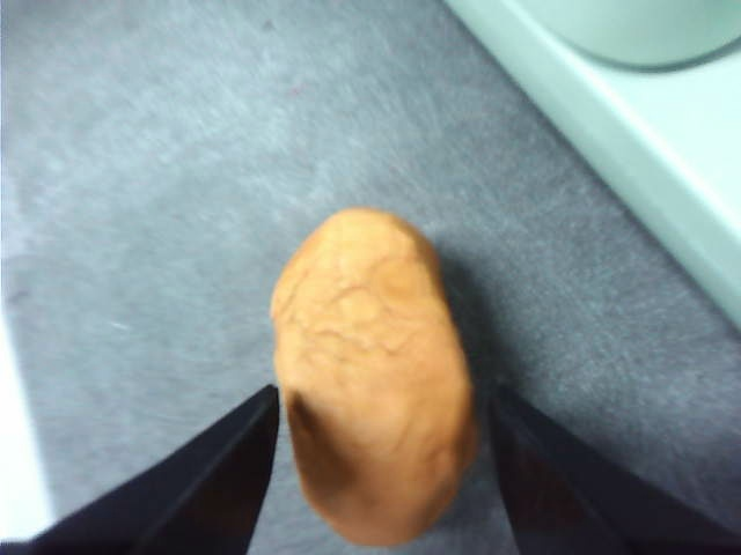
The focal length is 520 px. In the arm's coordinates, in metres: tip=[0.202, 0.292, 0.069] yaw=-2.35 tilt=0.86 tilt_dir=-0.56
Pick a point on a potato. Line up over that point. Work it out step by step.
Potato: at (371, 370)
Going straight down, the gripper lands at: (383, 401)
Gap right in the picture ≈ 0.002 m
Gap up in the picture ≈ 0.002 m
Picture right, in the arm's axes = (cos(yaw), sin(yaw)) = (cos(-2.35), sin(-2.35)) = (-0.703, -0.711)
Picture up, in the arm's axes = (-sin(yaw), cos(yaw)) = (0.711, -0.703)
Move = gap right × picture right + gap up × picture up = 0.002 × (-0.703, -0.711) + 0.002 × (0.711, -0.703) = (0.000, -0.003) m
Goal = tip + move = (0.202, 0.292) + (0.000, -0.003) = (0.202, 0.289) m
Length of the move = √(0.000² + (-0.003)²) = 0.003 m
Lined up already (within 0.02 m)? 0.003 < 0.02, so yes
